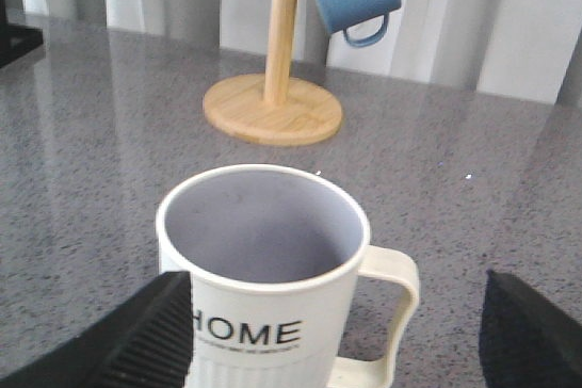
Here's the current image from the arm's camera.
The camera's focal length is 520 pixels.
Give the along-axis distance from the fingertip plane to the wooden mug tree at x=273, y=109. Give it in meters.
0.389 m

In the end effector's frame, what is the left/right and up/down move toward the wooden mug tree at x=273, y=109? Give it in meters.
Left by 0.066 m and down by 0.038 m

